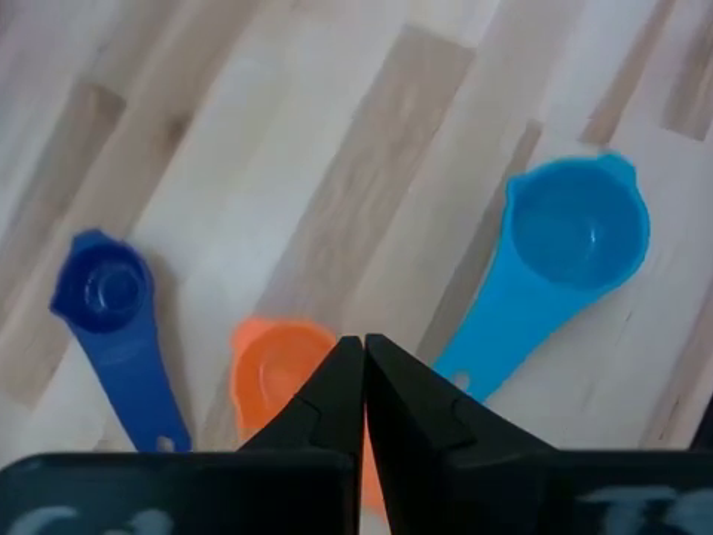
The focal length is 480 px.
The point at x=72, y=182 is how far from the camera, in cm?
Looking through the camera, the point at x=72, y=182 is about 28.4 cm away.
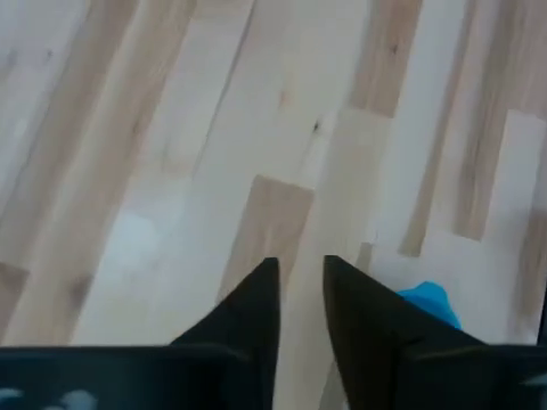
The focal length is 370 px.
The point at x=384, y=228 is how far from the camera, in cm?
Looking through the camera, the point at x=384, y=228 is about 27.9 cm away.
